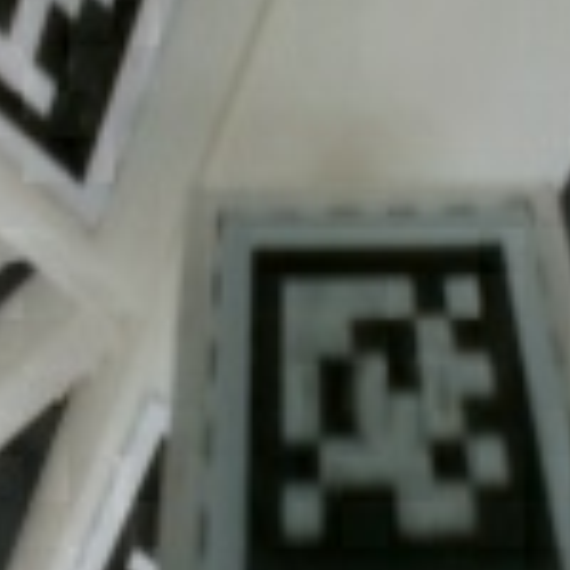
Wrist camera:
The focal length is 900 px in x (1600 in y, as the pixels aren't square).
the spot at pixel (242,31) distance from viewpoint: 9cm
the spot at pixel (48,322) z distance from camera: 12cm
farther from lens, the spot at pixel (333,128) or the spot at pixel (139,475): the spot at pixel (139,475)
